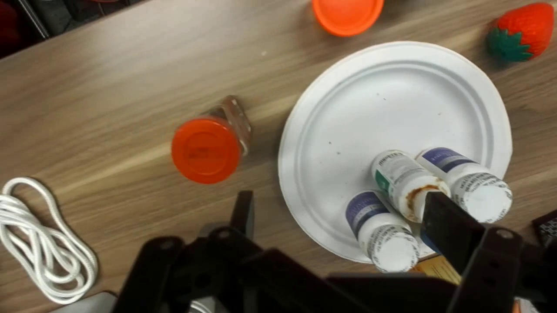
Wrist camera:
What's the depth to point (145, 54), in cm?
~28.6 centimetres
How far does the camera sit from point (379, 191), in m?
~0.326 metres
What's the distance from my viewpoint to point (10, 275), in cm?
~34.9 centimetres
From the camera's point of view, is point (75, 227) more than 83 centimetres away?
no
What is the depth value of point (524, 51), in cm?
~25.9 centimetres
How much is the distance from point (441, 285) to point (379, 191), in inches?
~9.4 inches
